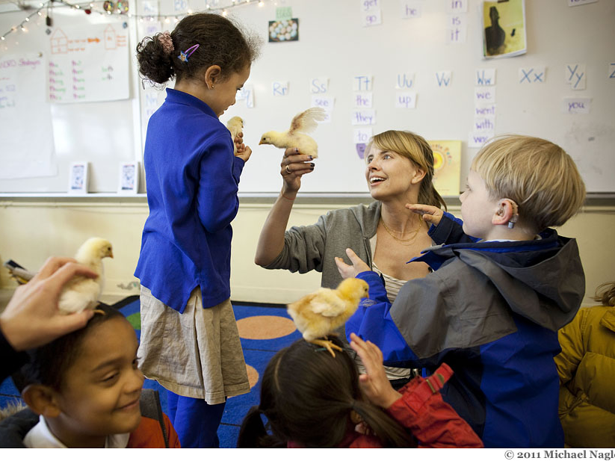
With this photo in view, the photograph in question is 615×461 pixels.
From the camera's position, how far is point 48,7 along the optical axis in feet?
10.9

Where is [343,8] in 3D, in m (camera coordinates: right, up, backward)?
(0.24, 1.48, -2.84)

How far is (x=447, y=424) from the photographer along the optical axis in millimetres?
747

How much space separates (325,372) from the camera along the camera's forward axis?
75 cm

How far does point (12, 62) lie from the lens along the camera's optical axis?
345cm

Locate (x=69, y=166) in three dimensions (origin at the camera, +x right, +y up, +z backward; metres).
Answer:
(-1.96, 0.52, -3.48)

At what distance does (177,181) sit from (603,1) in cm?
280

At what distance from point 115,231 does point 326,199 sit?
176cm

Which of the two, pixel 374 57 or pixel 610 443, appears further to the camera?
pixel 374 57

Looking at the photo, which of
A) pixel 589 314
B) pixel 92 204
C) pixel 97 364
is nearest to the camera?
pixel 97 364

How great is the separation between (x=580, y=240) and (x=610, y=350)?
1772mm

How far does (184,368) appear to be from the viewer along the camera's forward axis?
1195 mm

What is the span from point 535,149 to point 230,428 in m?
1.58

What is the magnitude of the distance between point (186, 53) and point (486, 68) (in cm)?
219

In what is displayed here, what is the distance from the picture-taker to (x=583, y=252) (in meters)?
2.82

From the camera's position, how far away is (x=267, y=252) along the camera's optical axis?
135 cm

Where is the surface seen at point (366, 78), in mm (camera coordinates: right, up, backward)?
(397, 1024, -2871)

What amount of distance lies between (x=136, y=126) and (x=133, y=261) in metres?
1.07

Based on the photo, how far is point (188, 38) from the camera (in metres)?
1.17

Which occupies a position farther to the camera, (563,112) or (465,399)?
(563,112)

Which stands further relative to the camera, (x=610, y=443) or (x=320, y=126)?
(x=320, y=126)

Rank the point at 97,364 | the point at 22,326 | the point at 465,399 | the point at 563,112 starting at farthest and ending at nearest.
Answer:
the point at 563,112 → the point at 465,399 → the point at 97,364 → the point at 22,326

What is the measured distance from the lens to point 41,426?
0.68 metres
